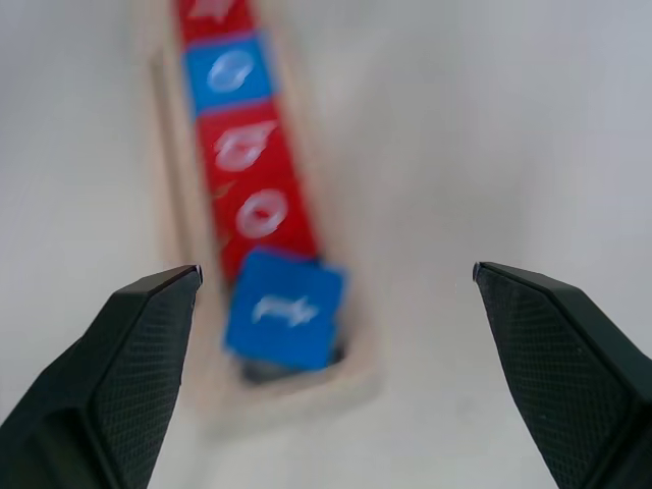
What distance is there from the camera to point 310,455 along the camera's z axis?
0.407ft

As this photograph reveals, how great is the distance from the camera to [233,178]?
0.474 feet

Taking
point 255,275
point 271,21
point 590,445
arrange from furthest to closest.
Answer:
point 271,21 > point 255,275 > point 590,445

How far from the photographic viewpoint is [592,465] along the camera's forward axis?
0.203 ft

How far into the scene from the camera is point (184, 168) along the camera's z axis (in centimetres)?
14.9

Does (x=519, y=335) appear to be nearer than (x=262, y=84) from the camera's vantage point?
Yes

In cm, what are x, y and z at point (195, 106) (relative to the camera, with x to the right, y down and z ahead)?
(-4.9, -5.5, 15.9)

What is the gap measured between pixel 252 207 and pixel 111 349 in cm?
8.3

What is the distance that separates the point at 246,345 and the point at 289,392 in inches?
0.82

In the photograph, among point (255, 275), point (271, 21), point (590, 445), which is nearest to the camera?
point (590, 445)

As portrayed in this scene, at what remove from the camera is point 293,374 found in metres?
0.121

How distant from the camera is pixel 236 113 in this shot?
0.154m

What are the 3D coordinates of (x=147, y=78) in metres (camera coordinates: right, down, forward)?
(-0.072, -0.069, 0.167)

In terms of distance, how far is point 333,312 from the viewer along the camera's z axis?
121mm

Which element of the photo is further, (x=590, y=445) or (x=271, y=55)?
(x=271, y=55)

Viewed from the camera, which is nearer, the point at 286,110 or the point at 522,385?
the point at 522,385

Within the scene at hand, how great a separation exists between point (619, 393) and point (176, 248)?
0.422 ft

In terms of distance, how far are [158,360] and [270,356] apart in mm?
46

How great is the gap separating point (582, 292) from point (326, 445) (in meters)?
0.088

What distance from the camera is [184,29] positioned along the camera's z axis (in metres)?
0.175

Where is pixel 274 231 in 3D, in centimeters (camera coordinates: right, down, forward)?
(-1.5, -0.4, 13.6)

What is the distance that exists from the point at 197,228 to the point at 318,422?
7.6 centimetres

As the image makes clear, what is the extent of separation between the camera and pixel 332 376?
12.6 cm
